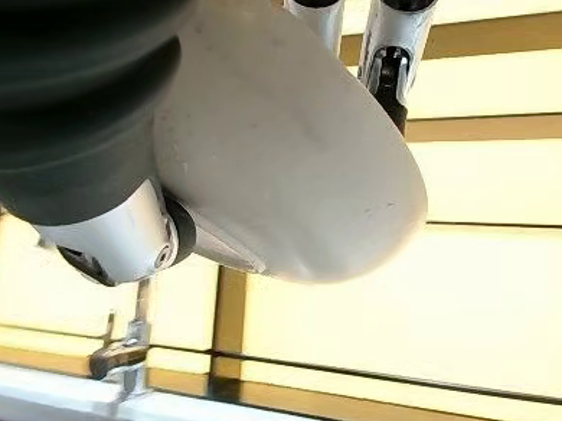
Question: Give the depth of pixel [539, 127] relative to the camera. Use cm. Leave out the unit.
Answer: 83.0

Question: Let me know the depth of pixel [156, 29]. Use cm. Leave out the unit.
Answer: 6.6

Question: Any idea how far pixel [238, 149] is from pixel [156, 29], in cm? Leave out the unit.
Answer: 7.4

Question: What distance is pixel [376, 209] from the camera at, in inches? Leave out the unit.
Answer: 6.4

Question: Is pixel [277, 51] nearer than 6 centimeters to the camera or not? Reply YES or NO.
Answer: NO

